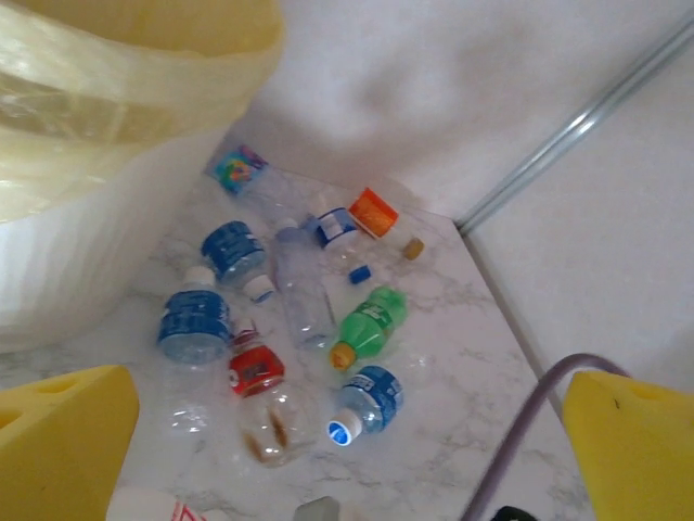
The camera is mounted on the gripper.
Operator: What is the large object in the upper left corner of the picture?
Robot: It is a large white bin with a yellowish plastic liner over its rim.
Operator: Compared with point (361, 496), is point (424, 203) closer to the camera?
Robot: No.
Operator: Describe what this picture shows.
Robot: Several empty plastic bottles lie on a marble-patterned floor beside a white bin lined with plastic, with yellow gripper fingers at both sides of the view.
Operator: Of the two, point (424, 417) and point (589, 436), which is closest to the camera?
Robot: point (589, 436)
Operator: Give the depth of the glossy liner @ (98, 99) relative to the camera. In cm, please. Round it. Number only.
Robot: 17
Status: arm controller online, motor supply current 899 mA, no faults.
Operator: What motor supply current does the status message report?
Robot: The reported motor supply current is 899 mA.
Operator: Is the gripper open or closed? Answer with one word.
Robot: Open
